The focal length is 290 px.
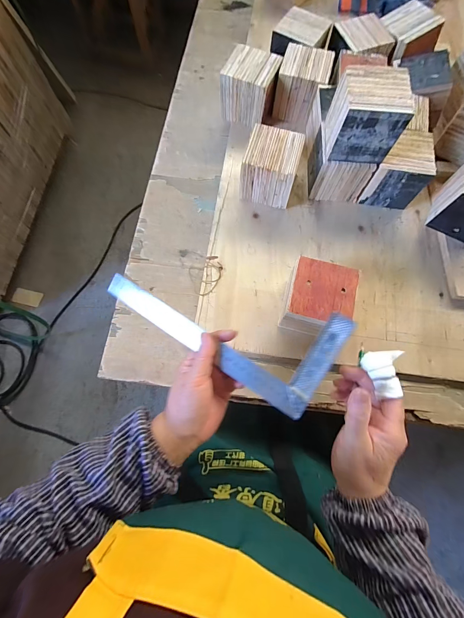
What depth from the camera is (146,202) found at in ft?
1.869

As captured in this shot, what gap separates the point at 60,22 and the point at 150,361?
2.180m

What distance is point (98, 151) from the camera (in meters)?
1.359

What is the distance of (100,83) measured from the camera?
5.929 ft

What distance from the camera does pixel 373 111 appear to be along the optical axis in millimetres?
390

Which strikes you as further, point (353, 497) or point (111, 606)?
point (353, 497)

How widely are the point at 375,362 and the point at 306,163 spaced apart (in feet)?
1.446

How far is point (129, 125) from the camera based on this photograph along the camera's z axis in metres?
1.461

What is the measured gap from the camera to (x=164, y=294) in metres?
0.516

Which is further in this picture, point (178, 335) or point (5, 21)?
point (5, 21)

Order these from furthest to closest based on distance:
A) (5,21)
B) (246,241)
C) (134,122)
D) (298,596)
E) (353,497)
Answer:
(134,122) > (5,21) > (246,241) > (353,497) > (298,596)

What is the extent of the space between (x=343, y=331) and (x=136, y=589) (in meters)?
0.265

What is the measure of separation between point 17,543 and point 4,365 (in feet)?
3.096

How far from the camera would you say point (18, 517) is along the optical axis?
277mm

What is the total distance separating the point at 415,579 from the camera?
0.260 metres

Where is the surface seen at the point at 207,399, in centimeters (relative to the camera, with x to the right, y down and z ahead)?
(-2.9, 10.5, 33.6)

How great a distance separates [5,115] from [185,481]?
4.257ft

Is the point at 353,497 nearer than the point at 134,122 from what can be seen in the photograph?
Yes

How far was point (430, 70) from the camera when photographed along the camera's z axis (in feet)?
1.732

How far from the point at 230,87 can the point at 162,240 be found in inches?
12.62

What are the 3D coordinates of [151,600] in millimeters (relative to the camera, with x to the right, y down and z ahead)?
(-50, 181, 179)

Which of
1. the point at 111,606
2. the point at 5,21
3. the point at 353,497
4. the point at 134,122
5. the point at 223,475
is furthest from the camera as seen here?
the point at 134,122

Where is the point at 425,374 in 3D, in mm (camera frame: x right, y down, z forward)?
(308, 104, 456)
